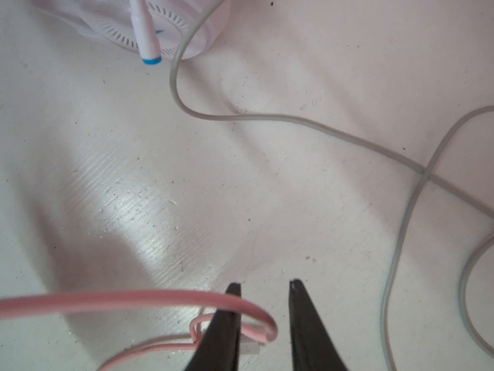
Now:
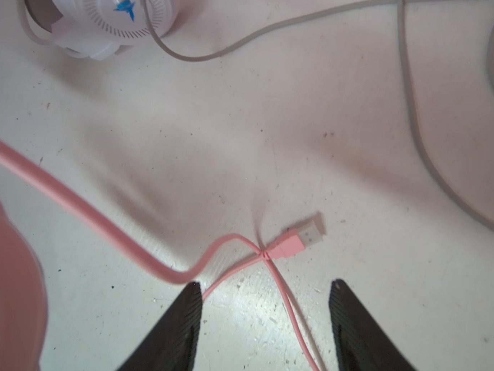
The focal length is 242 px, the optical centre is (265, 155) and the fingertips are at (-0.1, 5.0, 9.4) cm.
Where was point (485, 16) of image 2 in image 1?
[479, 229]
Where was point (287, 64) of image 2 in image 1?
[299, 167]
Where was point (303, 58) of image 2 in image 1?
[317, 171]
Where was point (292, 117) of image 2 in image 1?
[284, 223]
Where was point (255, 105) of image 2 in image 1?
[252, 190]
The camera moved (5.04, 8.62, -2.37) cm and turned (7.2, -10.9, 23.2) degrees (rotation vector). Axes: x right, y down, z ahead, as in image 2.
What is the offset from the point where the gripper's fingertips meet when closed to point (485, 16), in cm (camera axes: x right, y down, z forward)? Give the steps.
Match in image 1: (479, 229)
Lens distortion: small, but non-square pixels can throw off triangulation
Depth by eye ≈ 16.4 cm
Right of the camera ≈ 15.0 cm
Down from the camera ≈ -8.9 cm
From the fingertips = (right, down, depth) − fingertips = (15.0, -8.9, 16.4) − (-0.1, 5.0, 9.4) = (15.1, -13.9, 7.0) cm
Between the fingers? no
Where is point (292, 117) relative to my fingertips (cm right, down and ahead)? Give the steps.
Match in image 1: (284, 223)
Lens distortion: small
Corrected for the turn = (284, 223) rotated by (-7.2, 10.9, -23.2) degrees = (367, 236)
Parallax in y = 236 − 117 = 119 px
Pixels from centre = 236 − 155 = 81 px
Depth = (focal length × move down − pixels from centre × move ahead) / parallax = (242 × 8.62 − 81 × (-2.37)) / 119 = (2086.04 − (-191.97)) / 119 = 2278.01 / 119 = 19.1 cm
Right of the camera = (x − centre x) × depth / focal length = (292 − 265) × 19.1 / 242 = 2.1 cm
Down from the camera = (y − centre y) × depth / focal length = (117 − 155) × 19.1 / 242 = -3.0 cm
From the fingertips = (right, down, depth) − fingertips = (2.1, -3.0, 19.1) − (-0.1, 5.0, 9.4) = (2.2, -8.0, 9.7) cm
Between the fingers? no
